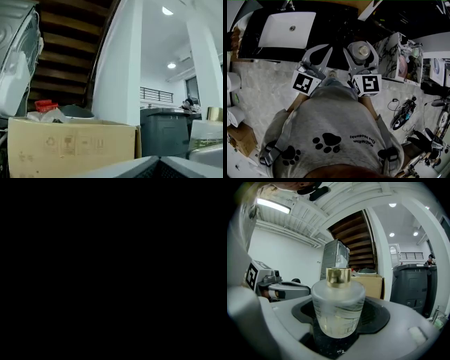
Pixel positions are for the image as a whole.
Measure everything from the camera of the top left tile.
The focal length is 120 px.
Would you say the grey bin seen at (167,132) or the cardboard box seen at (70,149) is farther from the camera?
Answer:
the grey bin
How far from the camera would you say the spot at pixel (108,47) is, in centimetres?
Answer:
192.6 cm
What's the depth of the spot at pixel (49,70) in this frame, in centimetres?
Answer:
207.7 cm
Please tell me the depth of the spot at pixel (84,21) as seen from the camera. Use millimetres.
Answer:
1686 mm
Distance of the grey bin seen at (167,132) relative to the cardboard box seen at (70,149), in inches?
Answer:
31.1 in
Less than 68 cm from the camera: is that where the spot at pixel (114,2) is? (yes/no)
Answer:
no
